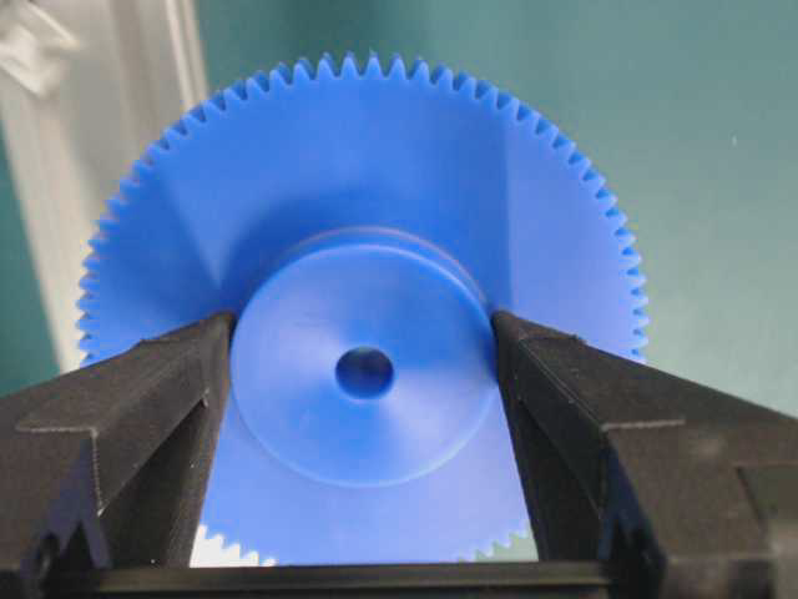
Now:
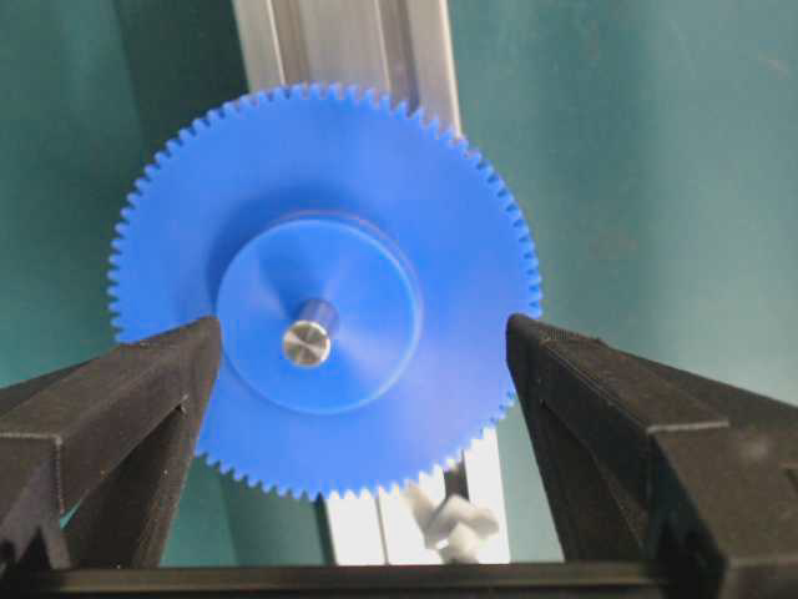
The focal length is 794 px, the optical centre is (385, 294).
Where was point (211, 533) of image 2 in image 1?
out of view
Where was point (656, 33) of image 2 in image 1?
out of view
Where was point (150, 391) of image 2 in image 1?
on the gripper
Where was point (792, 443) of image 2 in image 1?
on the gripper
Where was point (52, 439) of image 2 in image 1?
on the gripper
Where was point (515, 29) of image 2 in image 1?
out of view
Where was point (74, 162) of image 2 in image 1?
out of view
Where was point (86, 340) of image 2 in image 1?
out of view
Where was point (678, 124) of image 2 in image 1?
out of view
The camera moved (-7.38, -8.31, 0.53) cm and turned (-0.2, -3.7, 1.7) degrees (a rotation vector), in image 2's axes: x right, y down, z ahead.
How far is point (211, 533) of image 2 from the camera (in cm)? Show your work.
Same point in image 1: out of view, so can't triangulate
Estimated depth: about 31.0 cm
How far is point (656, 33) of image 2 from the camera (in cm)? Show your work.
Same point in image 1: out of view, so can't triangulate
Estimated depth: about 24.6 cm
